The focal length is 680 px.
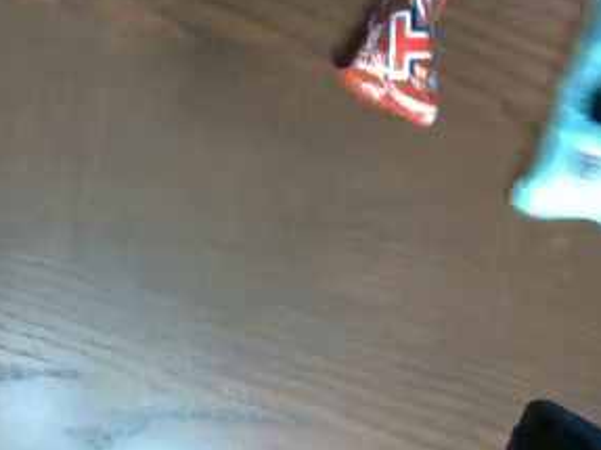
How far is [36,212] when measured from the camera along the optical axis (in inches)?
13.36

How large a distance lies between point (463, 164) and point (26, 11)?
24.7cm

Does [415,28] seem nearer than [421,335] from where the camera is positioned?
Yes

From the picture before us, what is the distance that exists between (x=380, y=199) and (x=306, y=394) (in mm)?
111

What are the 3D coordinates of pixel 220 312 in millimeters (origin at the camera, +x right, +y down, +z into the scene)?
(-43, 47, 361)

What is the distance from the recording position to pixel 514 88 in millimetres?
388

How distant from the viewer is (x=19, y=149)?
33.6 cm

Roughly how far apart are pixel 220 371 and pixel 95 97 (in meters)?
0.16

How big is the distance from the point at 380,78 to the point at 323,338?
138mm

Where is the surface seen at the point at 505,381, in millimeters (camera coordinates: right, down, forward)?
(108, 85, 394)

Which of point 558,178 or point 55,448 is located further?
point 558,178

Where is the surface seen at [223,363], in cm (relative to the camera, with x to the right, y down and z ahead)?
(-4.2, 7.3, 36.3)

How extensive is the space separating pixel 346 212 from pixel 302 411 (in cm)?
10.9

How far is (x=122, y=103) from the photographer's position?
0.35 m

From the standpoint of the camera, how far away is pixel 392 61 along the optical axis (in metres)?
0.35

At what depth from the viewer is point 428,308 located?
0.38 meters

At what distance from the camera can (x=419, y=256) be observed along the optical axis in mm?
381

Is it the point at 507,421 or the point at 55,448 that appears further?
the point at 507,421

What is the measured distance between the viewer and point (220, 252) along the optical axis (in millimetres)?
360

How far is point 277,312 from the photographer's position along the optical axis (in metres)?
0.37

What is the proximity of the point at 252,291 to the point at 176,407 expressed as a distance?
0.240ft
